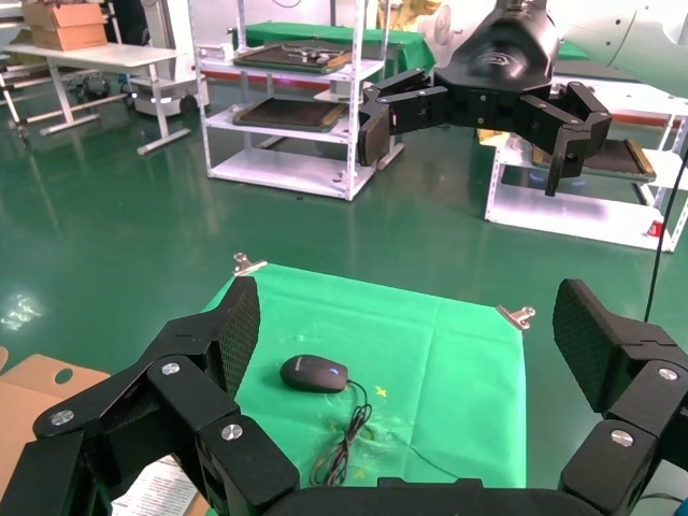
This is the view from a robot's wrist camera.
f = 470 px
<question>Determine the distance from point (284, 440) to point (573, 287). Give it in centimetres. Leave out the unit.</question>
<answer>57.7</answer>
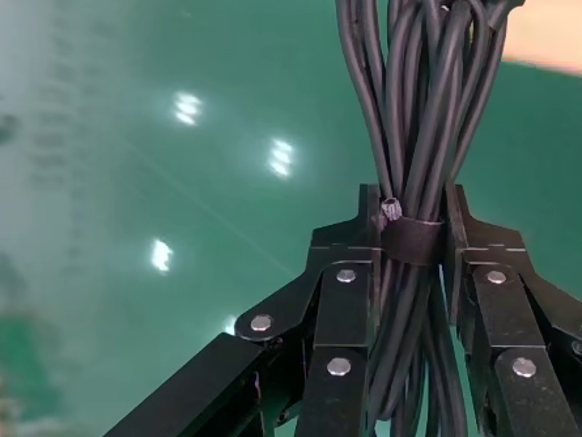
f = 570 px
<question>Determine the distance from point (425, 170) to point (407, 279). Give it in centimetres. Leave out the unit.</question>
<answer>3.0</answer>
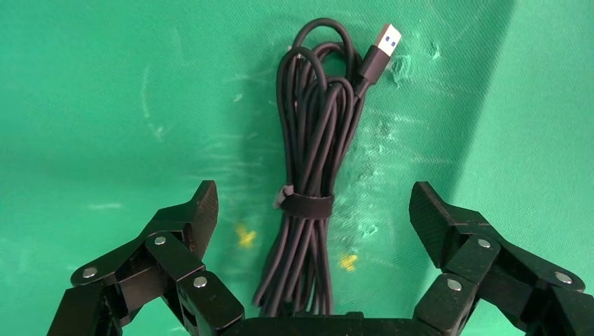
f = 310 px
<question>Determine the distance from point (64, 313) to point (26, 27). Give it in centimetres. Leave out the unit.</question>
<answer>16.5</answer>
